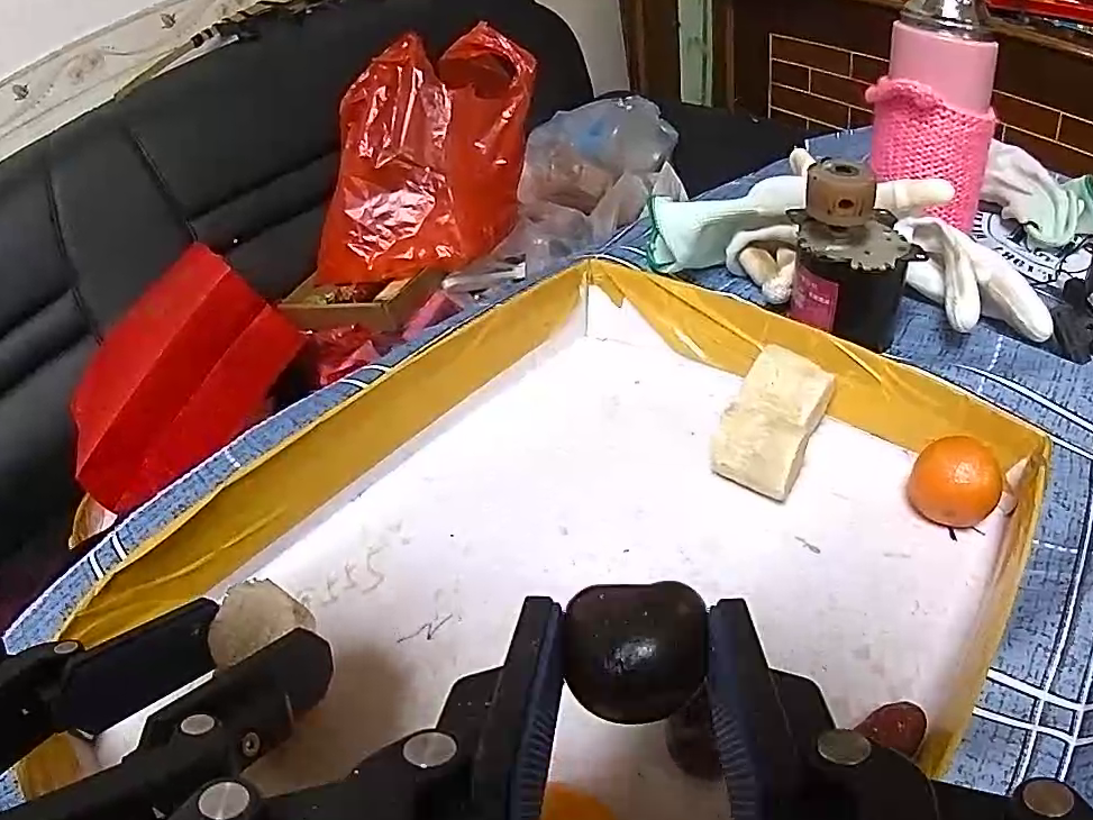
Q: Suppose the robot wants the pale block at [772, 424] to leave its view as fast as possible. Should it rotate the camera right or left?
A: left
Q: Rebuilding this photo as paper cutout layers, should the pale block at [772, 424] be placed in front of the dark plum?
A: no
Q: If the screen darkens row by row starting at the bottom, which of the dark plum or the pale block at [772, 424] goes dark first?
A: the dark plum
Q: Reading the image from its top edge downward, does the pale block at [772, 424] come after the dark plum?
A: no
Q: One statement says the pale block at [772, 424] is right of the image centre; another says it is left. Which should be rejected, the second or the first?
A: the second
